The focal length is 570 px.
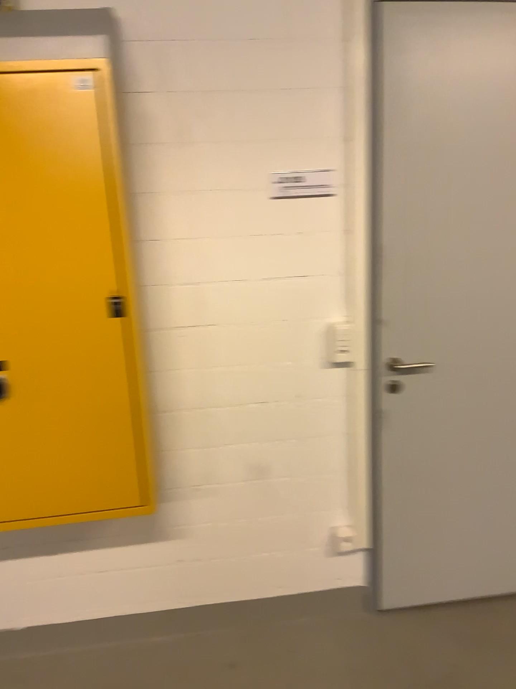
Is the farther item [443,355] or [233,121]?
[443,355]

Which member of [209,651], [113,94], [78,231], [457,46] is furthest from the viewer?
[209,651]

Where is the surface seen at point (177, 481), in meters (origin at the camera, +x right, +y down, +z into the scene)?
(-0.29, 0.53, 2.10)

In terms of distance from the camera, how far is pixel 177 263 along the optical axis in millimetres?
1936

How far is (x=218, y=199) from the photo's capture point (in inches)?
75.3

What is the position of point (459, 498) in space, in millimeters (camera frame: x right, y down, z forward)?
(809, 641, 2285)

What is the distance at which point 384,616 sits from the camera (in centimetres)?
225

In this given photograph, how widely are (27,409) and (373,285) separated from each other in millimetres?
1213

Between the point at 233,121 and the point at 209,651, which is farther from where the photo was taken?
the point at 209,651

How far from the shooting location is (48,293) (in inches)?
62.5

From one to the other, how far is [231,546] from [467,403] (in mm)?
1059

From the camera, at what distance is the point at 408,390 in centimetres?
215

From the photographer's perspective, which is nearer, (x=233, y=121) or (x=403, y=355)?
(x=233, y=121)

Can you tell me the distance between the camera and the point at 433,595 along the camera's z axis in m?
2.34

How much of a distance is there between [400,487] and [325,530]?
0.34 metres

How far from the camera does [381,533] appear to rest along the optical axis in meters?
2.26

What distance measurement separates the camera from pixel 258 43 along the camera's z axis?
6.00 ft

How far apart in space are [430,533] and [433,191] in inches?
52.3

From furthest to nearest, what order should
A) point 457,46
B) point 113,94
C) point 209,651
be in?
point 209,651 > point 457,46 > point 113,94

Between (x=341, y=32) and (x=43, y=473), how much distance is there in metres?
1.66

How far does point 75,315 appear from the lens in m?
1.61

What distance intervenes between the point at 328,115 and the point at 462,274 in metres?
0.75

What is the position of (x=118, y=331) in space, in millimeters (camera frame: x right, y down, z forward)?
(-397, -17, 1643)
